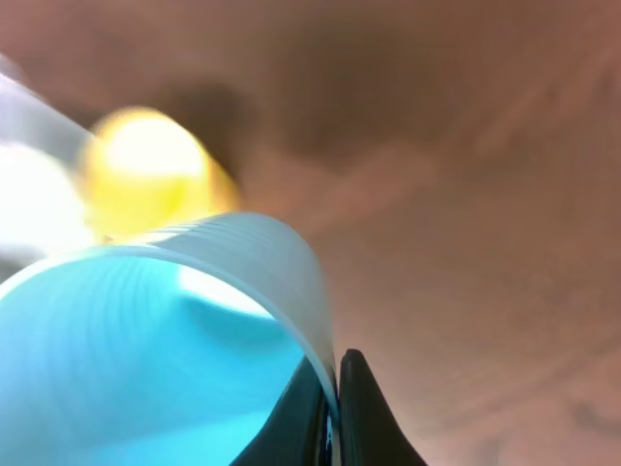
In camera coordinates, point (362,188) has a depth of 32.6 cm.
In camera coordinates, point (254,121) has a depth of 35.1 cm.
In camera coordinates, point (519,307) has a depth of 29.3 cm.
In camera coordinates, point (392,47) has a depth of 33.4 cm.
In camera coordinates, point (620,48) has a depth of 29.8 cm.
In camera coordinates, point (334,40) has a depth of 34.5 cm.
